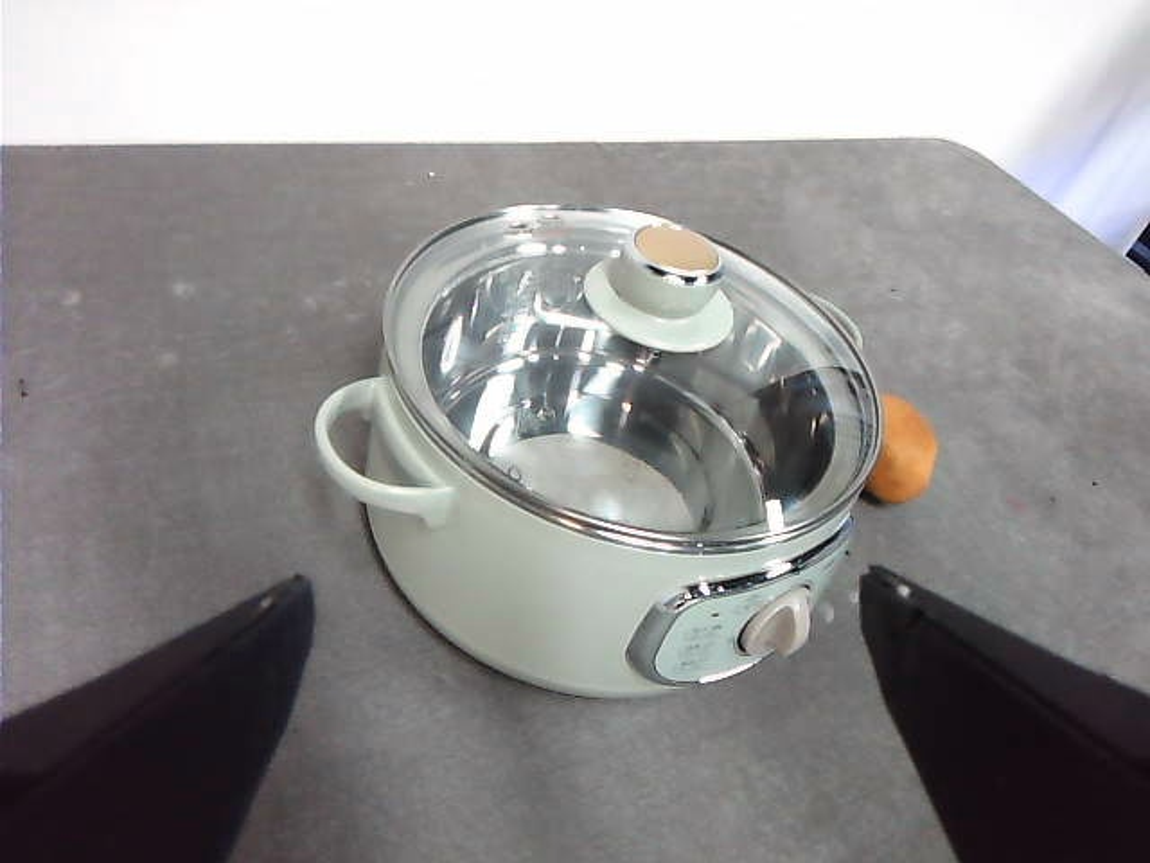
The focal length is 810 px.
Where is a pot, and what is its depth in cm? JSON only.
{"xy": [624, 423], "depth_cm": 50.4}
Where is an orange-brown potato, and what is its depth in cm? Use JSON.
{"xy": [901, 477], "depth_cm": 53.4}
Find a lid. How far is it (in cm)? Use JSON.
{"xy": [676, 427], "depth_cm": 48.9}
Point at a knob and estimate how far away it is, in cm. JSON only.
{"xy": [780, 624], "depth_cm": 34.9}
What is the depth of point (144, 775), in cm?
8.9
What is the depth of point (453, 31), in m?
0.721
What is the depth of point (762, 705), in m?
0.426
